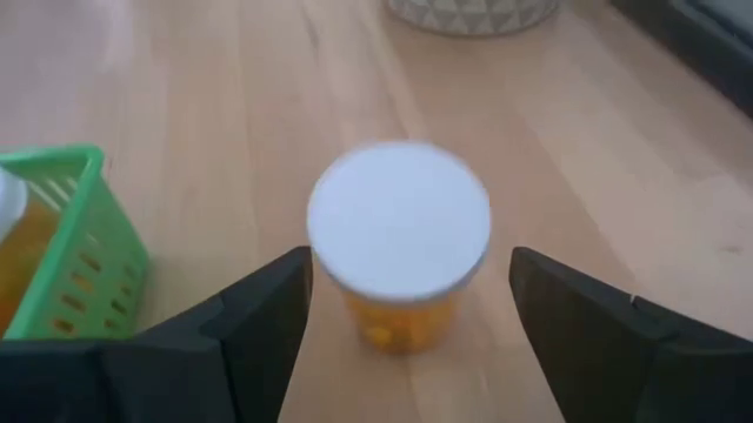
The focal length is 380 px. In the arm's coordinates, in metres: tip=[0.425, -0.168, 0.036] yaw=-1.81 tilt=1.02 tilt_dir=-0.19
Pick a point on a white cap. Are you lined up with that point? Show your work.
White cap: at (401, 213)
Where the gripper would land if lowered straight down: (410, 276)
Offset right in the image ≈ -0.002 m
Offset up in the image ≈ 0.004 m
Image right, in the arm's axes = (cos(yaw), sin(yaw)) = (cos(-1.81), sin(-1.81)) = (-0.237, -0.972)
Image up, in the arm's axes = (-sin(yaw), cos(yaw)) = (0.972, -0.237)
Move = offset right × image right + offset up × image up = -0.002 × (-0.237, -0.972) + 0.004 × (0.972, -0.237) = (0.004, 0.001) m
Target = tip + move = (0.425, -0.168) + (0.004, 0.001) = (0.429, -0.167) m
Distance to move = √(0.004² + 0.001²) = 0.004 m
Lined up (within 0.02 m)? 0.004 < 0.02, so yes
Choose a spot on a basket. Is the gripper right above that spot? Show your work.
Basket: at (79, 303)
Where the gripper would land if lowered straight down: (410, 276)
Offset right in the image ≈ -0.101 m
Offset up in the image ≈ -0.004 m
Image right, in the arm's axes = (cos(yaw), sin(yaw)) = (cos(-1.81), sin(-1.81)) = (-0.237, -0.972)
Image up, in the arm's axes = (-sin(yaw), cos(yaw)) = (0.972, -0.237)
Move = offset right × image right + offset up × image up = -0.101 × (-0.237, -0.972) + (-0.004) × (0.972, -0.237) = (0.020, 0.099) m
Target = tip + move = (0.425, -0.168) + (0.020, 0.099) = (0.445, -0.069) m
Distance to move = √(0.020² + 0.099²) = 0.101 m
Lined up (within 0.02 m)? 0.101 ≥ 0.02, so no
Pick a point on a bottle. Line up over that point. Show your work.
Bottle: at (27, 215)
Where the gripper would land if lowered straight down: (410, 276)
Offset right in the image ≈ -0.113 m
Offset up in the image ≈ 0.015 m
Image right, in the arm's axes = (cos(yaw), sin(yaw)) = (cos(-1.81), sin(-1.81)) = (-0.237, -0.972)
Image up, in the arm's axes = (-sin(yaw), cos(yaw)) = (0.972, -0.237)
Move = offset right × image right + offset up × image up = -0.113 × (-0.237, -0.972) + 0.015 × (0.972, -0.237) = (0.041, 0.106) m
Target = tip + move = (0.425, -0.168) + (0.041, 0.106) = (0.466, -0.062) m
Distance to move = √(0.041² + 0.106²) = 0.114 m
Already lined up (within 0.02 m)? 0.114 ≥ 0.02, so no
